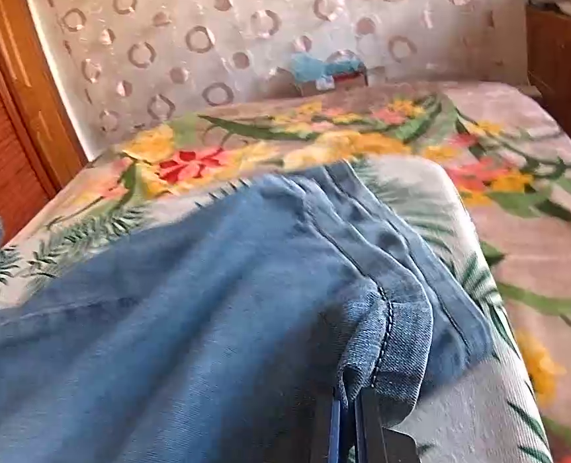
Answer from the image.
| distance camera to the spot at pixel (534,130) | 80.3 centimetres |
| distance camera to the spot at pixel (470,387) | 13.8 centimetres |
| distance camera to the spot at pixel (20,349) | 21.2 centimetres |
